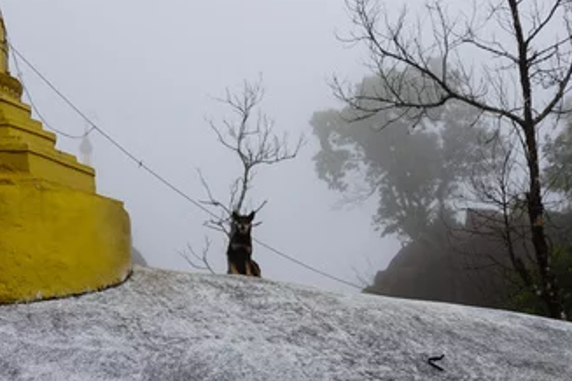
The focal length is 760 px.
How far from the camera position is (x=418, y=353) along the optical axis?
453 centimetres

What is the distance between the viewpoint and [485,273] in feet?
70.9

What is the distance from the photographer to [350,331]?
467cm

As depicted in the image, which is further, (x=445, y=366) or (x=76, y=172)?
(x=76, y=172)

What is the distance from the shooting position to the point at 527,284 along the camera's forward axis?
8845 mm

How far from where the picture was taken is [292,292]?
203 inches

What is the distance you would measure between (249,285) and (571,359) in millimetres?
2133

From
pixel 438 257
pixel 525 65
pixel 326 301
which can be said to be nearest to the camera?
pixel 326 301

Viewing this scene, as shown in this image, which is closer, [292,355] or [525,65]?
[292,355]

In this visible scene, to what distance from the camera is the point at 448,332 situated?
4.89 meters

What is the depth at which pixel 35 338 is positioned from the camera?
13.6 feet

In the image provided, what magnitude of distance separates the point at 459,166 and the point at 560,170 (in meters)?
8.56

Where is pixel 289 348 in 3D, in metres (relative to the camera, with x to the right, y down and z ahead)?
(0.03, 0.88, 4.34)

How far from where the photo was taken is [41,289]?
14.9 feet

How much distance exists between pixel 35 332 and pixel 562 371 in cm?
304

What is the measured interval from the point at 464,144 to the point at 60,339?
24.8 m

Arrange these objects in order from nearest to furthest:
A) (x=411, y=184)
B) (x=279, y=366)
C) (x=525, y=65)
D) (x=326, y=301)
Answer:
(x=279, y=366) → (x=326, y=301) → (x=525, y=65) → (x=411, y=184)

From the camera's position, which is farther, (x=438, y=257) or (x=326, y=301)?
(x=438, y=257)

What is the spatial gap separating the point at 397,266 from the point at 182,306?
65.5 ft

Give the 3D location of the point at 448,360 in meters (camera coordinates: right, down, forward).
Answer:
(0.96, 0.99, 4.50)

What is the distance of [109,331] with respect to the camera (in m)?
4.30

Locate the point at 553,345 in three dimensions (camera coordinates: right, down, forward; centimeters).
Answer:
(177, 102, 502)

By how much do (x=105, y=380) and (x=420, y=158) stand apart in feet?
82.1
